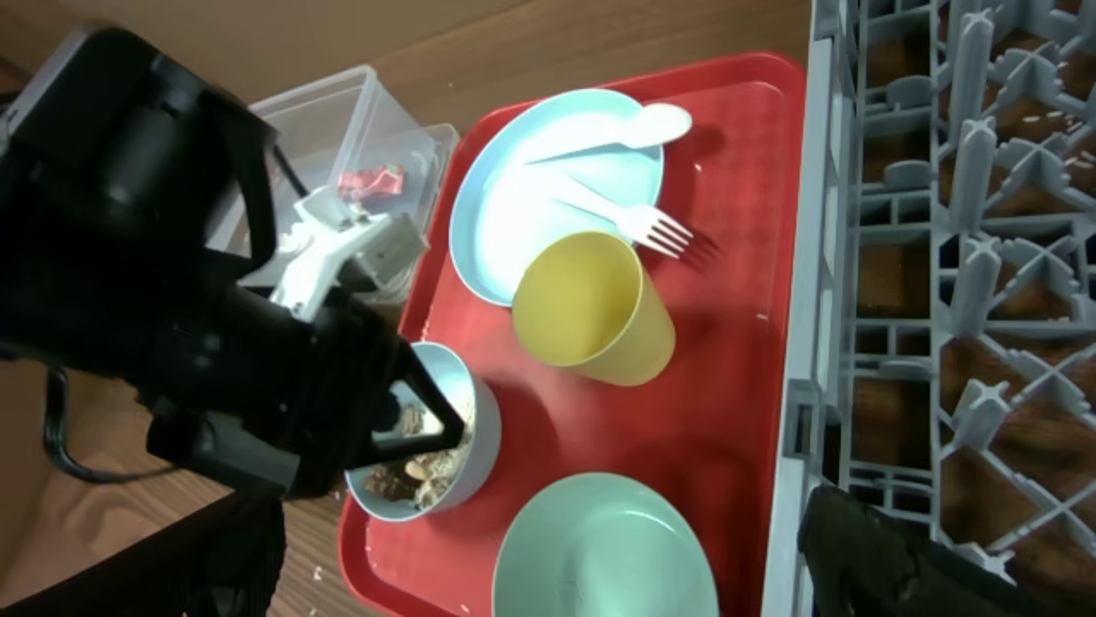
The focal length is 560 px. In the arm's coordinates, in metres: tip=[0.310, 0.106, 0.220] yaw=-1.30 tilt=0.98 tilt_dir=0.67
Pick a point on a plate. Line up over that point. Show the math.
Plate: at (507, 221)
Spot straight below the gripper: (771, 549)
Error right in the picture: about -0.165 m
Error up in the picture: about 0.248 m
Picture right, in the arm's axes = (cos(yaw), sin(yaw)) = (cos(-1.30), sin(-1.30)) = (0.267, -0.964)
Picture up, in the arm's axes = (-sin(yaw), cos(yaw)) = (0.964, 0.267)
Move = error right * picture right + error up * picture up = -0.165 * (0.267, -0.964) + 0.248 * (0.964, 0.267) = (0.195, 0.225) m
Goal = tip + move = (0.310, 0.106) + (0.195, 0.225) = (0.505, 0.331) m
Length of the move = sqrt(0.195^2 + 0.225^2) = 0.298 m
Lined up before moving (within 0.02 m)? 0.298 >= 0.02, so no
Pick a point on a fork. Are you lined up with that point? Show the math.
Fork: at (644, 223)
Spot straight below the gripper: (771, 549)
Error right in the picture: about -0.043 m
Error up in the picture: about 0.190 m
Picture right, in the arm's axes = (cos(yaw), sin(yaw)) = (cos(-1.30), sin(-1.30)) = (0.267, -0.964)
Picture up, in the arm's axes = (-sin(yaw), cos(yaw)) = (0.964, 0.267)
Move = error right * picture right + error up * picture up = -0.043 * (0.267, -0.964) + 0.190 * (0.964, 0.267) = (0.172, 0.092) m
Goal = tip + move = (0.310, 0.106) + (0.172, 0.092) = (0.482, 0.198) m
Length of the move = sqrt(0.172^2 + 0.092^2) = 0.195 m
Lined up (within 0.02 m)? 0.195 >= 0.02, so no
